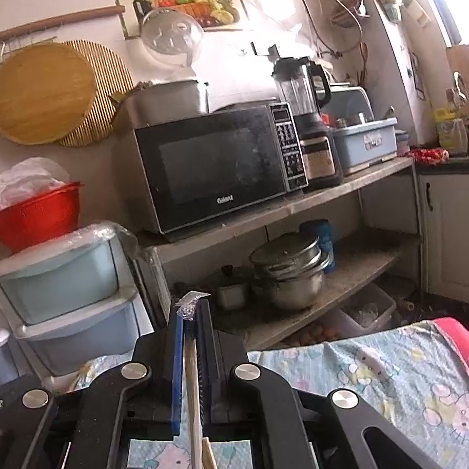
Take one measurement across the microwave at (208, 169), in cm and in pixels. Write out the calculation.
Real span ≈ 25.7 cm
Endpoints: (197, 116), (219, 215)
Apparent span = sqrt((219 - 197)^2 + (215 - 116)^2) = 101 px
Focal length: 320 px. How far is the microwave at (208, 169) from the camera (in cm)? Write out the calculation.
Depth = focal length * real span / apparent span = 320 * 25.7 / 101 = 81.4 cm
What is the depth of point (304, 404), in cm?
7.0
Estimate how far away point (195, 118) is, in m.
0.745
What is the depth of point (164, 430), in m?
0.067
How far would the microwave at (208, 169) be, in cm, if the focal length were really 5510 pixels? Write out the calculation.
Depth = focal length * real span / apparent span = 5510 * 25.7 / 101 = 1402.0 cm
